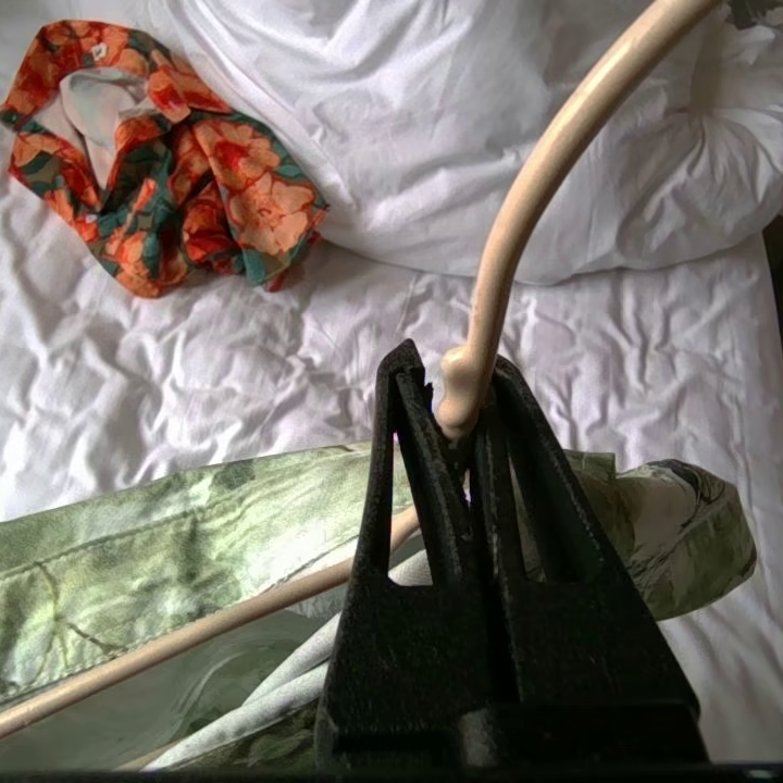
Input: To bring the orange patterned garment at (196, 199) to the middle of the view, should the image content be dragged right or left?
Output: right
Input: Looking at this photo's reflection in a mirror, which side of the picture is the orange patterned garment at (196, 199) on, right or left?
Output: right
